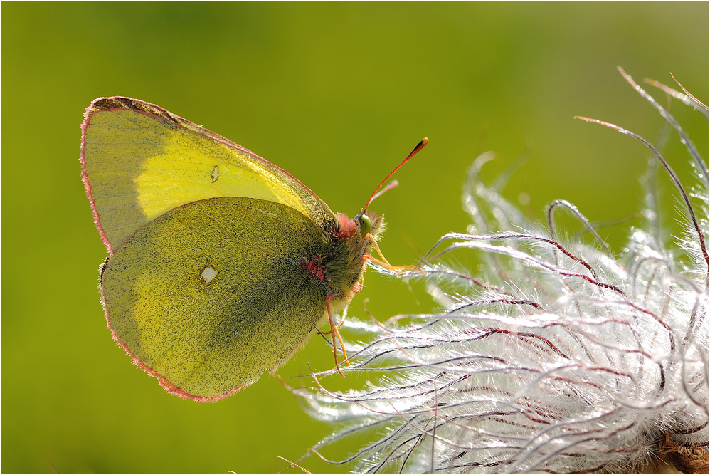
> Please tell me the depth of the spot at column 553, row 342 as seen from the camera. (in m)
The camera is 0.062 meters from the spot at column 553, row 342.
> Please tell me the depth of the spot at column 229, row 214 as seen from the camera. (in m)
The camera is 0.077 meters from the spot at column 229, row 214.
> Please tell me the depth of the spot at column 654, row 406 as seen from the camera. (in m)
The camera is 0.057 meters from the spot at column 654, row 406.
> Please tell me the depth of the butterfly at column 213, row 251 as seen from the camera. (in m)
The camera is 0.076 meters from the butterfly at column 213, row 251.
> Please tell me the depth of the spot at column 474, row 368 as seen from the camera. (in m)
The camera is 0.063 meters from the spot at column 474, row 368.
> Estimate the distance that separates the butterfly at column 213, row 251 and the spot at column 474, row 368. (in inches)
Just about 1.1 inches.
